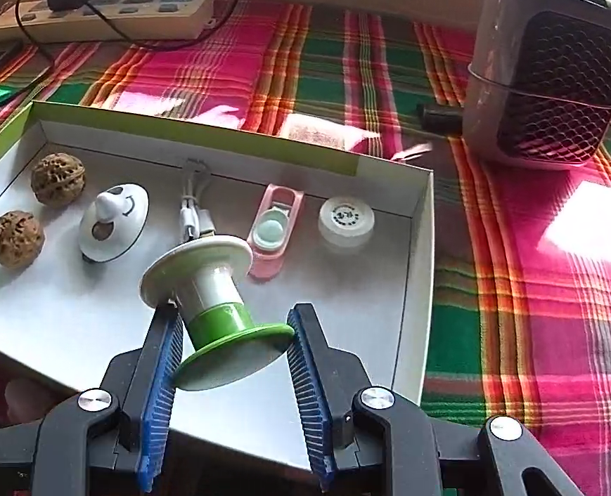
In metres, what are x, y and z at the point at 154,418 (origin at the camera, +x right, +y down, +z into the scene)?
(-0.028, 0.034, 0.077)

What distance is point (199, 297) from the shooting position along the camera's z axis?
0.353 ft

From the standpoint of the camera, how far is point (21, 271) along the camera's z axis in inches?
7.31

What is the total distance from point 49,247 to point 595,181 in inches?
14.82

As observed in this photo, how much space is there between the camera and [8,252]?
17.2 centimetres

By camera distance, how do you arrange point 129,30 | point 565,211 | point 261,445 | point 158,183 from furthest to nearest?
point 129,30, point 565,211, point 158,183, point 261,445

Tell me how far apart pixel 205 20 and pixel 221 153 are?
8.87 inches

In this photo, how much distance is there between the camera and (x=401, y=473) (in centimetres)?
6.5

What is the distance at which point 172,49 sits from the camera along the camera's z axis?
0.34m

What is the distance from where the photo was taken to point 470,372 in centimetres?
18.3

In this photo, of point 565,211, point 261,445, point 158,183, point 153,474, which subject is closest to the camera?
point 153,474

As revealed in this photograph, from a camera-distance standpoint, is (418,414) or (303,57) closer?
(418,414)

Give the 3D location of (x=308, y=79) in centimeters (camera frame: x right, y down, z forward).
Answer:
(0.5, -13.0, 32.0)

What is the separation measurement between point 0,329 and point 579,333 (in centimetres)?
29.4

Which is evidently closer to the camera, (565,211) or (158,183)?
(158,183)

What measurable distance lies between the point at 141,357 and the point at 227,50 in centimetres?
32.4

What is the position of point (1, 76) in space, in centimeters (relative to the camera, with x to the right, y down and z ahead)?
(-28.1, -15.9, 30.8)

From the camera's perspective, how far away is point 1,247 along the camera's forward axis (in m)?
0.17

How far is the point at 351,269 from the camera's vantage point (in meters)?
0.21

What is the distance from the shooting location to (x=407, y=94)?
322mm

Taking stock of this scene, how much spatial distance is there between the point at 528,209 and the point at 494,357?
0.11 m

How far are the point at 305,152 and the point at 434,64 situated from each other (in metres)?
0.23
